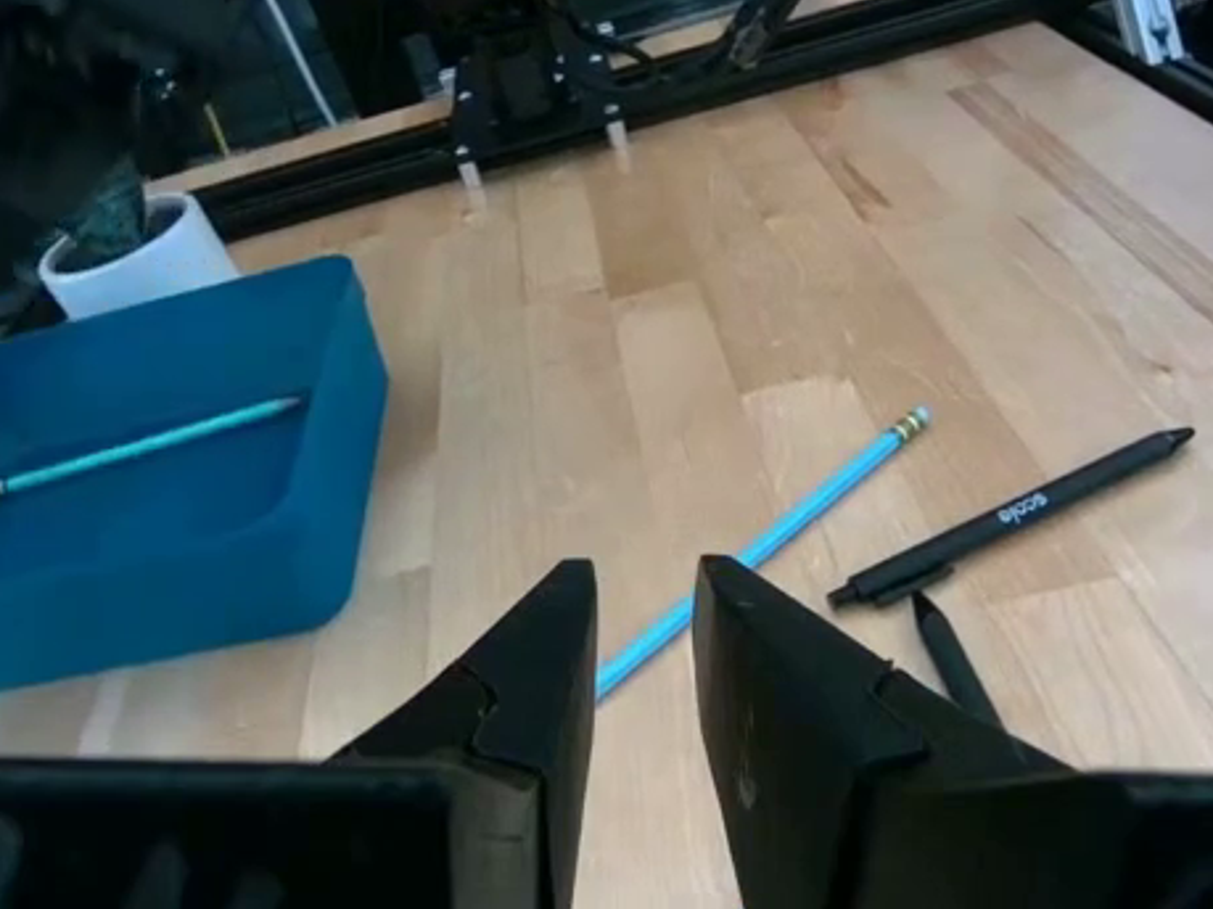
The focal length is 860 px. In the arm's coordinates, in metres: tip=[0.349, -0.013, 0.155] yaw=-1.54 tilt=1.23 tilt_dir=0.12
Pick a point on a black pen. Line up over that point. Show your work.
Black pen: at (1013, 519)
Where the gripper would land: below the image
Offset right in the image ≈ 0.107 m
Offset up in the image ≈ 0.135 m
Image right, in the arm's axes = (cos(yaw), sin(yaw)) = (cos(-1.54), sin(-1.54)) = (0.031, -1.000)
Image up, in the arm's axes = (-sin(yaw), cos(yaw)) = (1.000, 0.031)
Move = offset right · image right + offset up · image up = 0.107 · (0.031, -1.000) + 0.135 · (1.000, 0.031) = (0.138, -0.103) m
New position = tip + move = (0.349, -0.013) + (0.138, -0.103) = (0.487, -0.116) m
Length of the move = √(0.138² + (-0.103)²) = 0.172 m
Lined up to begin with (within 0.02 m)? 0.172 ≥ 0.02, so no
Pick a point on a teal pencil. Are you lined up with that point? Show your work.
Teal pencil: at (775, 532)
Where the gripper would land: below the image
Offset right in the image ≈ 0.029 m
Offset up in the image ≈ 0.151 m
Image right, in the arm's axes = (cos(yaw), sin(yaw)) = (cos(-1.54), sin(-1.54)) = (0.031, -1.000)
Image up, in the arm's axes = (-sin(yaw), cos(yaw)) = (1.000, 0.031)
Move = offset right · image right + offset up · image up = 0.029 · (0.031, -1.000) + 0.151 · (1.000, 0.031) = (0.152, -0.024) m
New position = tip + move = (0.349, -0.013) + (0.152, -0.024) = (0.501, -0.037) m
Length of the move = √(0.152² + (-0.024)²) = 0.154 m
Lined up (within 0.02 m)? 0.154 ≥ 0.02, so no
